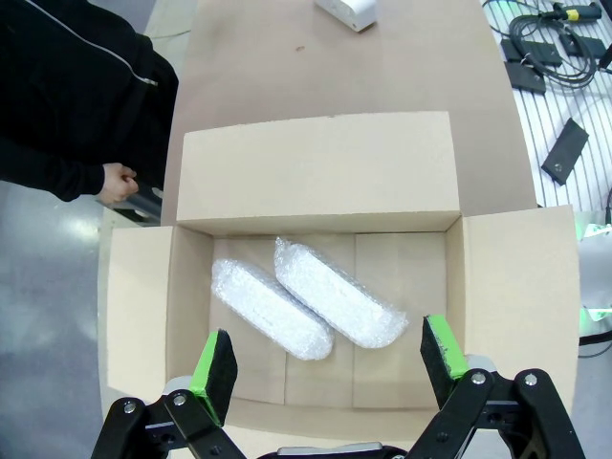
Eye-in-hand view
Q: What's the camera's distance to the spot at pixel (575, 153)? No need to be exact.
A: 536 millimeters.
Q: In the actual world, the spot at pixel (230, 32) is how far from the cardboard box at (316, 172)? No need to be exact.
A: 421 millimeters.
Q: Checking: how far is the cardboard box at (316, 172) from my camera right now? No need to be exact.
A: 392 millimeters.
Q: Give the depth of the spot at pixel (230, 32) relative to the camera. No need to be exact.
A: 598 millimeters.
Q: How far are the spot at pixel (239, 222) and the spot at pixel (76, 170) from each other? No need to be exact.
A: 416 millimeters.
